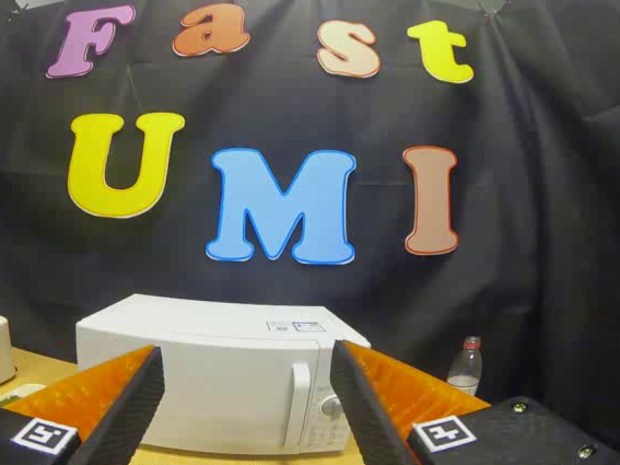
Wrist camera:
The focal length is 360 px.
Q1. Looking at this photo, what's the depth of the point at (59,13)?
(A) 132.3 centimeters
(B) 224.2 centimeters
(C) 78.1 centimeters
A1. (C)

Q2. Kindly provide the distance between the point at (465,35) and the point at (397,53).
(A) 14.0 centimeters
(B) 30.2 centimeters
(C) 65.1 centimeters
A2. (B)

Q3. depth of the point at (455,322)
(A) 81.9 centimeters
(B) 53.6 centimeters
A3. (A)

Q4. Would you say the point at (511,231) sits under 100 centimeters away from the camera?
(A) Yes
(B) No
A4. (A)

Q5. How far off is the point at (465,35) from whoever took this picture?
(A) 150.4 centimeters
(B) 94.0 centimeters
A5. (B)

